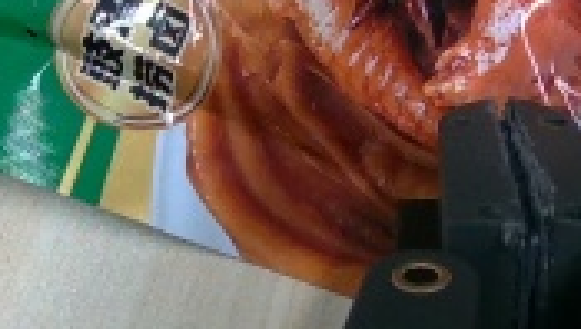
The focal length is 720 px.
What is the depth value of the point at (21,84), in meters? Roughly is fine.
0.12 m.
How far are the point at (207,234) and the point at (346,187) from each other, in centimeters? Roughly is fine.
2 cm.
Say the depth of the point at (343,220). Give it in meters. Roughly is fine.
0.11 m.
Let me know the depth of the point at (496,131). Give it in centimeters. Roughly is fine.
9 cm.
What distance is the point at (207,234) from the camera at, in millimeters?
114 mm.
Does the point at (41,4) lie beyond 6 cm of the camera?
Yes.
